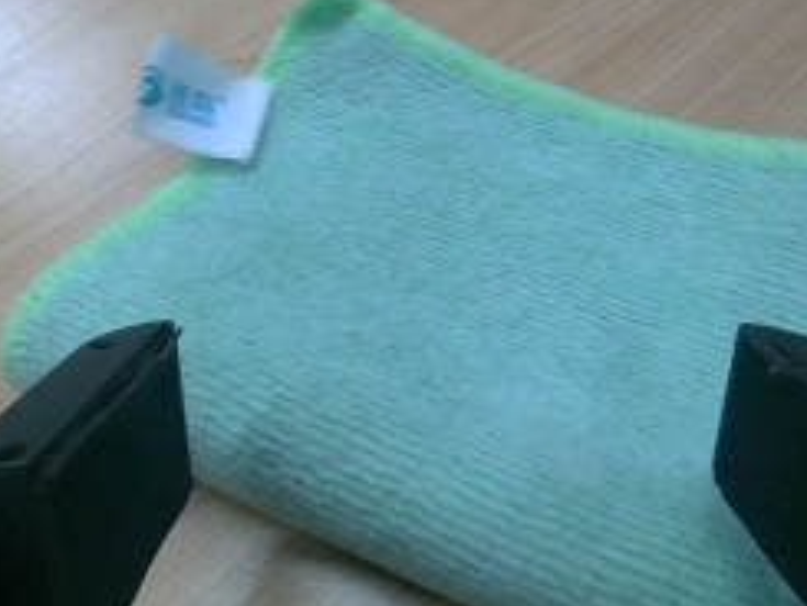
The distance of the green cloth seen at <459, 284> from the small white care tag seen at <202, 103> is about 75 mm.
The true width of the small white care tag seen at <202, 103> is 27 mm.
